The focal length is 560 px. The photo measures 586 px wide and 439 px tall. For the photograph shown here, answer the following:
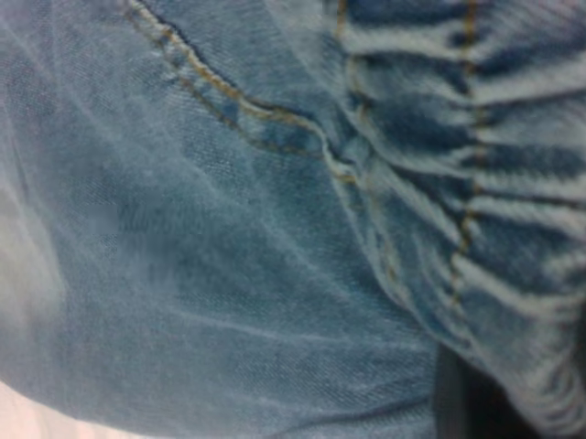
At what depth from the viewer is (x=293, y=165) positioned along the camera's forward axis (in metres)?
0.149

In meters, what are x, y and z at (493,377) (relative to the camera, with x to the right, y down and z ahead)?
(0.037, 0.027, 0.101)

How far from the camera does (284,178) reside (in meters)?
0.151

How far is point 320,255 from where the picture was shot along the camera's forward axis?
0.154 meters

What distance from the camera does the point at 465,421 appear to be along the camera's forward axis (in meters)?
0.089

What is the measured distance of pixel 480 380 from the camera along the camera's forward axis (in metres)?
0.101

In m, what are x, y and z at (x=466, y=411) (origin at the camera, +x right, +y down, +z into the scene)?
(0.029, 0.031, 0.092)

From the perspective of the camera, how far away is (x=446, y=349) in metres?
0.116

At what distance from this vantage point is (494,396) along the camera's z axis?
0.096 metres

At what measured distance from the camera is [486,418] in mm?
90

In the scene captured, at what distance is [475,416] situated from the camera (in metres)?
0.090
